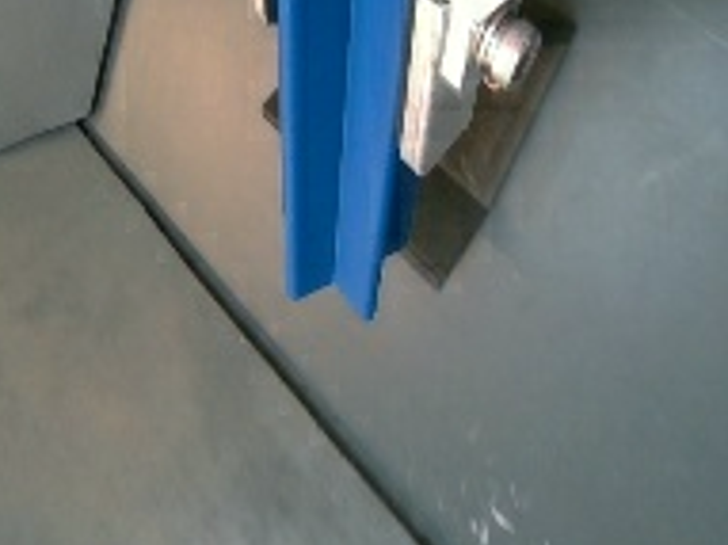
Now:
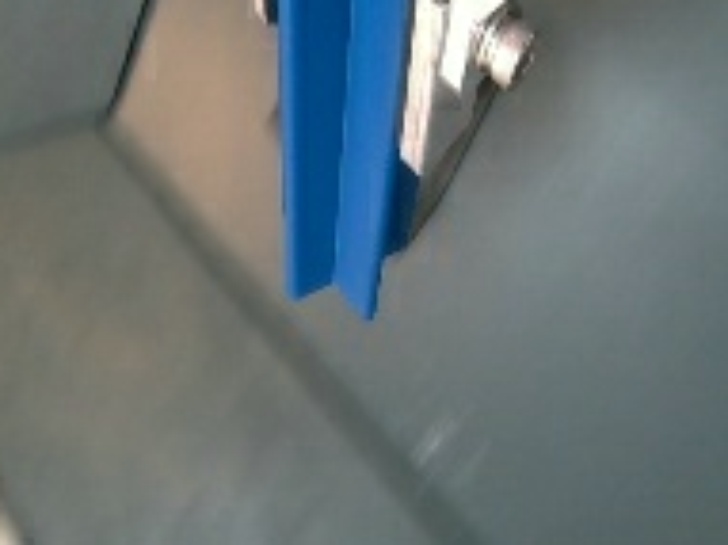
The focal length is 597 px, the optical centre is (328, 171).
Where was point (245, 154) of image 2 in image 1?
[242, 162]
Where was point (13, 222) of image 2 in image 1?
out of view
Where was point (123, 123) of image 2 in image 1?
[107, 131]
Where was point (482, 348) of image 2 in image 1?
[550, 410]
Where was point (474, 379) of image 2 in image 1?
[540, 449]
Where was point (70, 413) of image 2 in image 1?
[40, 487]
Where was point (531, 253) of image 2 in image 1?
[617, 284]
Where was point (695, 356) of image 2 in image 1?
out of view
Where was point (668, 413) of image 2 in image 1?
out of view
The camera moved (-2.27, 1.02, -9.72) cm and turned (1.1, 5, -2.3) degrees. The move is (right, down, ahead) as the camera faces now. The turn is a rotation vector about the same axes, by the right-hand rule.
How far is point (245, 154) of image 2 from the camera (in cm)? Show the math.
Same point in image 1: (242, 162)
Lens distortion: small
Corrected for the turn = (242, 162) rotated by (-1.1, -5, 2.3) degrees = (188, 169)
Disparity in x = 188 − 245 = -57 px
Pixels from centre = 188 − 328 = -140 px
Depth = (focal length × move right − pixels from centre × move ahead) / disparity = (597 × (-2.27) − (-140) × (-9.72)) / (-57) = (-1355.19 − 1360.8) / (-57) = -2715.99 / (-57) = 47.6 cm
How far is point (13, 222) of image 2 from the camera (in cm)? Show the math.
Same point in image 1: out of view, so can't triangulate
Estimated depth ≈ 50.0 cm
